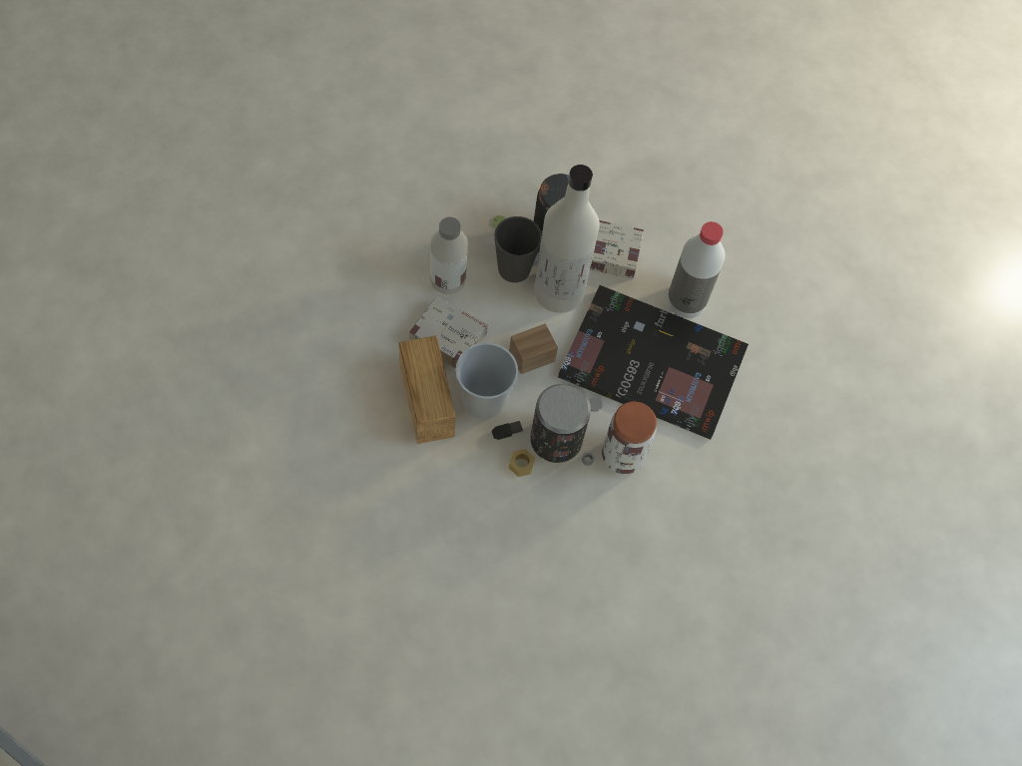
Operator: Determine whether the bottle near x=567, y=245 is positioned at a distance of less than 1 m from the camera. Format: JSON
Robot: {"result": false}
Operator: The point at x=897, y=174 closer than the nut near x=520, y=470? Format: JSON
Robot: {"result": false}
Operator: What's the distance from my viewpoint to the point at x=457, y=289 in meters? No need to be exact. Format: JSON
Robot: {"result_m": 1.9}
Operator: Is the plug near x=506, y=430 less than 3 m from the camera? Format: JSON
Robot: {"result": true}
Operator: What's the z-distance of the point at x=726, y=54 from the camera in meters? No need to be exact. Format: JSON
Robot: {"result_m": 2.2}
